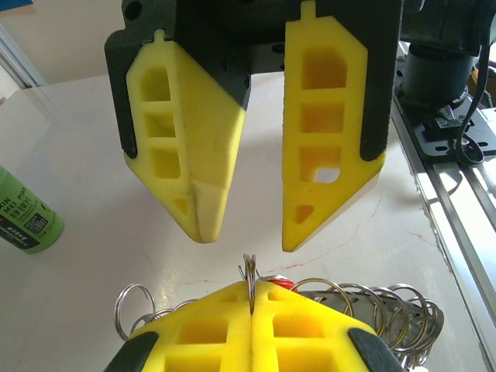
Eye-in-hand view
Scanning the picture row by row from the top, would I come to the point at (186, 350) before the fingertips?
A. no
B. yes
A
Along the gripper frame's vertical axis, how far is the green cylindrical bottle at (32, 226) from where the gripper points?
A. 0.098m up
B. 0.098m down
B
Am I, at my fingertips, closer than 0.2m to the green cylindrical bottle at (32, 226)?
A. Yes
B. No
B
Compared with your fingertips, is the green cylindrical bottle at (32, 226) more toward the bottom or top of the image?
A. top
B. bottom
A
